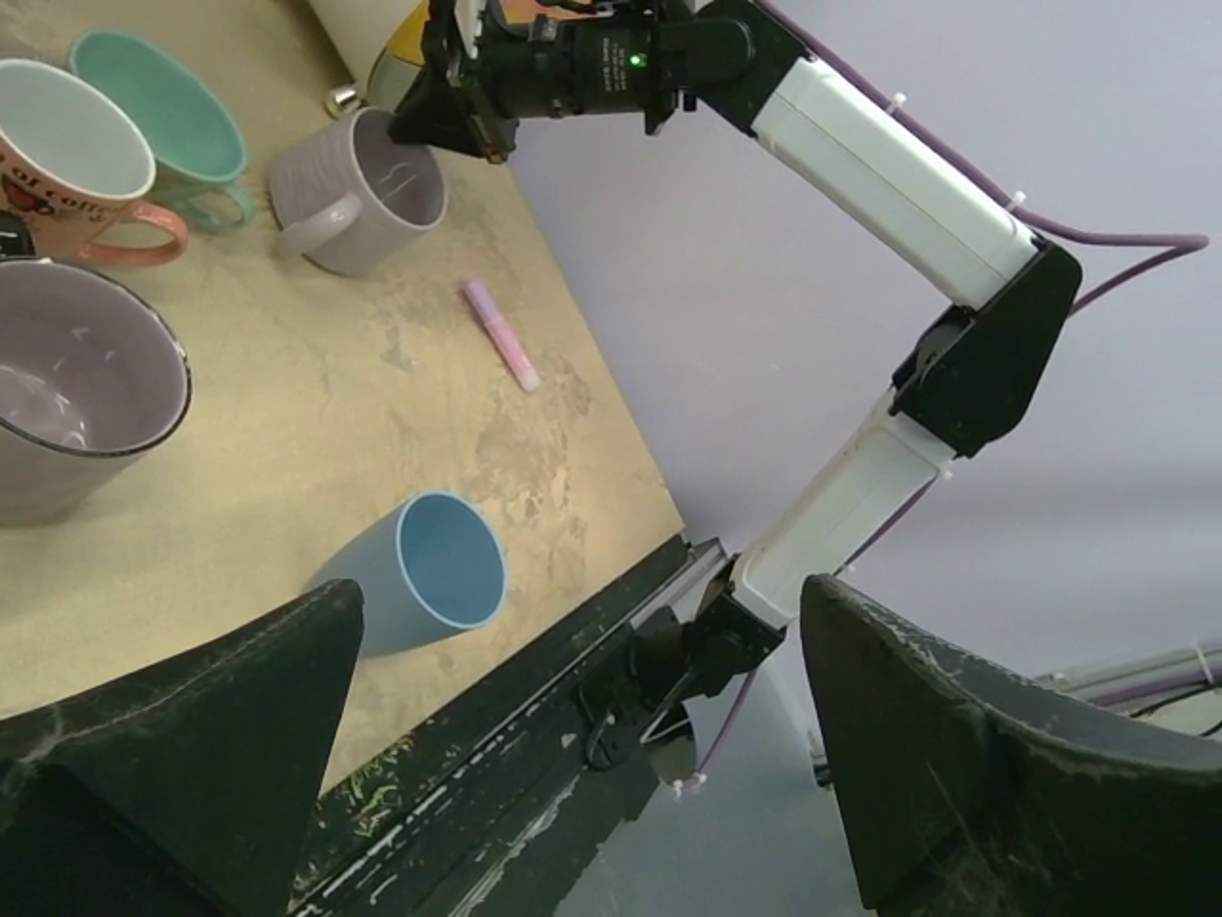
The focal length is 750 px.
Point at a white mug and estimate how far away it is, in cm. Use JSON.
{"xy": [358, 195], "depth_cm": 51.2}
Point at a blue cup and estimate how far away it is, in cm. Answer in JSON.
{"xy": [426, 564], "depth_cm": 44.2}
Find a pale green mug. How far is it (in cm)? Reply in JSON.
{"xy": [193, 134], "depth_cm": 45.7}
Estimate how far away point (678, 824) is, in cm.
63.2
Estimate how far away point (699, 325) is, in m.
0.890
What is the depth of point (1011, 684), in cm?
8.9
